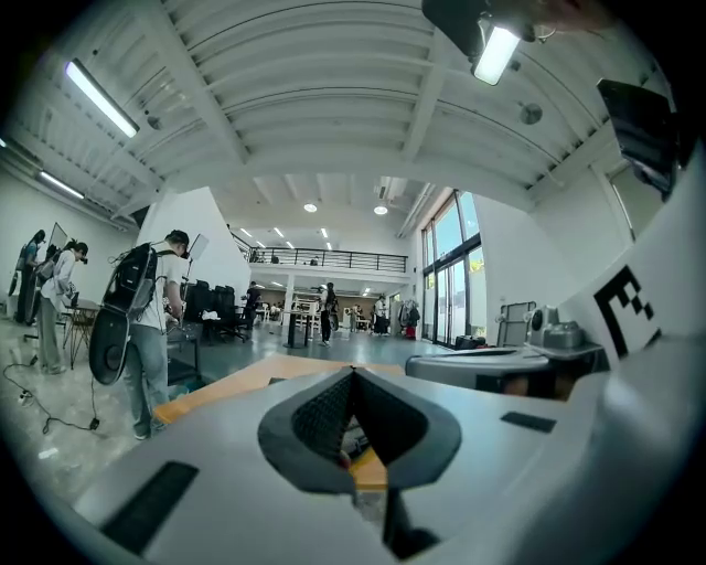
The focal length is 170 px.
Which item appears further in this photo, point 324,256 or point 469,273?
point 324,256

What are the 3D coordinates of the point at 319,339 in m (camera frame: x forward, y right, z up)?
(4.808, -0.939, -1.657)

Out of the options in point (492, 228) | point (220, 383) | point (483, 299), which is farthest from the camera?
point (483, 299)

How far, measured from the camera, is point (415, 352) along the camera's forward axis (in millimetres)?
3829

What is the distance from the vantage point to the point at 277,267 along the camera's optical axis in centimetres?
703.0

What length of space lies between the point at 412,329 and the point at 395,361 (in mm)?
3228

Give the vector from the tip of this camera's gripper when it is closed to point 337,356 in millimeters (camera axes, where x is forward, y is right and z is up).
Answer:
(2999, -276, -1380)

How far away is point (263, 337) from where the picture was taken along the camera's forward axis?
13.202 ft

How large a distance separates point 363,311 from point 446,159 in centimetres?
702.7

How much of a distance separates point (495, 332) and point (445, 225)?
385.1cm

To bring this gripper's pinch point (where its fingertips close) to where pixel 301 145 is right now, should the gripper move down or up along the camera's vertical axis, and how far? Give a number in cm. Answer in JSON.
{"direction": "up", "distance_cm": 163.3}

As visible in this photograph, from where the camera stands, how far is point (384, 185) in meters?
4.787

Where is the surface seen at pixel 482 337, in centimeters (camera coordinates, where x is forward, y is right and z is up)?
(262.7, 254.2, -101.9)

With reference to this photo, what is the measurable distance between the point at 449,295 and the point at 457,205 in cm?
259.3

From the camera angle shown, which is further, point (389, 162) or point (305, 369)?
point (389, 162)

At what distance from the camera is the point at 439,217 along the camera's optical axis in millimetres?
5153

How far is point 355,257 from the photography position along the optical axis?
23.730ft

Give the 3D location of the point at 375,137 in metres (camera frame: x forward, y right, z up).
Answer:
(1.401, 0.263, 1.550)

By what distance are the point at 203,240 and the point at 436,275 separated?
20.058 ft

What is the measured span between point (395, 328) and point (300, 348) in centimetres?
435.6

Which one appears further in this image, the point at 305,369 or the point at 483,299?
the point at 483,299

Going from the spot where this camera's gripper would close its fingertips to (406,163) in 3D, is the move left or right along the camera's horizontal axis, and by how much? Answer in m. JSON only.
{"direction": "right", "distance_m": 0.600}

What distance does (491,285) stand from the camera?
2.482 meters

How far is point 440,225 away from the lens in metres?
5.136

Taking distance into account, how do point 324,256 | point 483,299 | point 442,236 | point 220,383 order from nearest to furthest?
point 220,383
point 483,299
point 442,236
point 324,256

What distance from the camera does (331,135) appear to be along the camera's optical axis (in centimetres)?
140.3

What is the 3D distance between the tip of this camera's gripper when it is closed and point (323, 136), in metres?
2.119
